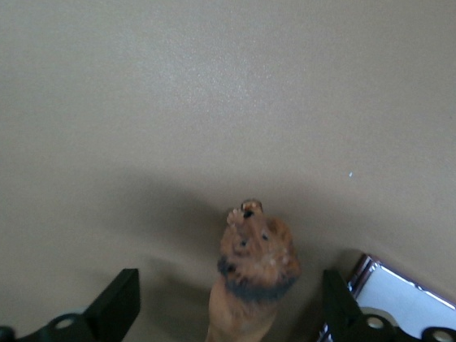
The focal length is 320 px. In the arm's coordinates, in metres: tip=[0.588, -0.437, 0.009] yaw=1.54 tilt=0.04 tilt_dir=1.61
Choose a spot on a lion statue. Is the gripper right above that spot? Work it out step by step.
Lion statue: at (254, 272)
Going straight down, the gripper lands at: (232, 277)
Error right in the image ≈ 0.009 m
Error up in the image ≈ 0.023 m
Image right, in the arm's axes = (cos(yaw), sin(yaw)) = (cos(1.54), sin(1.54)) = (0.031, 1.000)
Image up, in the arm's axes = (-sin(yaw), cos(yaw)) = (-1.000, 0.031)
Move = error right * image right + error up * image up = 0.009 * (0.031, 1.000) + 0.023 * (-1.000, 0.031) = (-0.023, 0.010) m
New position = tip + move = (0.588, -0.437) + (-0.023, 0.010) = (0.565, -0.427) m
Length of the move = sqrt((-0.023)^2 + 0.010^2) = 0.025 m
Lined up (within 0.02 m)? 0.025 >= 0.02, so no
